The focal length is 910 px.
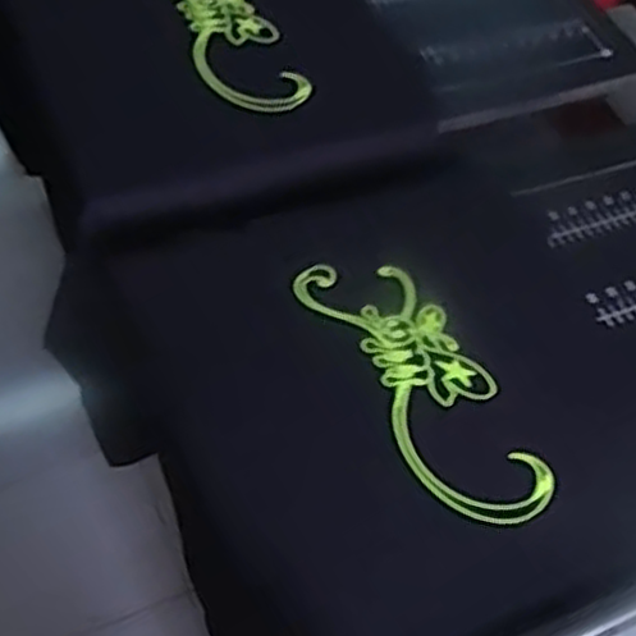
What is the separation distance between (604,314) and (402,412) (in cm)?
19.9

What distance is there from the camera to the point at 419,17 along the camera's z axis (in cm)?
98.6

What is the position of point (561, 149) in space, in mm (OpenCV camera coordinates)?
(235, -160, 863)

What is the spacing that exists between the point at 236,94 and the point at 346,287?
26.7 centimetres

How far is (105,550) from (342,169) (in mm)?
831

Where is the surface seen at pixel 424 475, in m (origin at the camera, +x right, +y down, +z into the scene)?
(0.079, 0.116, 0.659)

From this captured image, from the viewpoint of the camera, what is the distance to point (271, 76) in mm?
924

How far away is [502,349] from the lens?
726mm

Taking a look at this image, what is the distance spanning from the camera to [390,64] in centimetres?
91.9

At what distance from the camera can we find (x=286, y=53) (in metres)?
0.941

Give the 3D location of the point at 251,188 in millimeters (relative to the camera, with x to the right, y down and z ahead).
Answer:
(-54, -112, 834)

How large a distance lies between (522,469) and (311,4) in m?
0.561

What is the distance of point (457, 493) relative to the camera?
651 millimetres

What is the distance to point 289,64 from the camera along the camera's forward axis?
92.6 cm

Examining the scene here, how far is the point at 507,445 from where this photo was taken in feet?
2.189

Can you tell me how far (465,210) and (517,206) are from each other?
4.9 centimetres

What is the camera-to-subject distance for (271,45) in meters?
0.952
